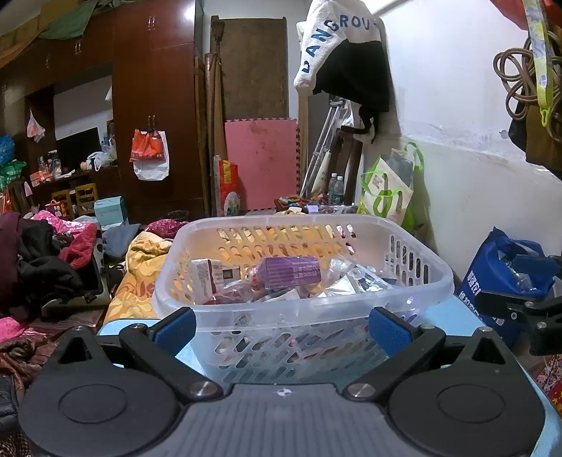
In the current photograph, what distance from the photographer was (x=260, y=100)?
8.136 feet

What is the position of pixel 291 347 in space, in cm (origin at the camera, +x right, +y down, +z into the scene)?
(0.9, 10.3, 21.8)

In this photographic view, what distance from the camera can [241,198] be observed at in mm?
2696

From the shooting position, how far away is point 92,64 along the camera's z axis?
158.9 cm

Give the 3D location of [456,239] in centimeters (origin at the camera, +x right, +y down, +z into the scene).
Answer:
(62.8, 2.9, 80.9)

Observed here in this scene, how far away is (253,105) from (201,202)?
1.105 meters

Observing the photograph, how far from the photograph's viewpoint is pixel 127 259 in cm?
102.1

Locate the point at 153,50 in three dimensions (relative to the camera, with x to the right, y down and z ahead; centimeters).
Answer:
(-105.6, -150.9, 168.7)

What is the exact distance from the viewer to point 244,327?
0.178m

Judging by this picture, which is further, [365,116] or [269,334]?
[365,116]

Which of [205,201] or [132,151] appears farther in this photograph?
[205,201]

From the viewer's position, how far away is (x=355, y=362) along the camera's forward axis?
0.828 feet

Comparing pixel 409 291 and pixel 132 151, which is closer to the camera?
pixel 409 291

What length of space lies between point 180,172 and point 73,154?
1.289 metres

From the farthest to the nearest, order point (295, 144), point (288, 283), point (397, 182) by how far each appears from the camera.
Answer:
point (295, 144) → point (397, 182) → point (288, 283)

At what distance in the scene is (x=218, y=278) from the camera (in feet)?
0.970

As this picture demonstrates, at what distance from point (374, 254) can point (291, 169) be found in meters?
2.415

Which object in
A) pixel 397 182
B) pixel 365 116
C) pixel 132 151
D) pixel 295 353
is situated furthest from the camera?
pixel 132 151

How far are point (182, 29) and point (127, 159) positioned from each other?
1.231 m

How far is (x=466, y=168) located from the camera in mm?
728

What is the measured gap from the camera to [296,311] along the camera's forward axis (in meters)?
0.183

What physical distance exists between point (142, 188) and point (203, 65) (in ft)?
4.166

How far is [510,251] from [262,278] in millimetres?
707
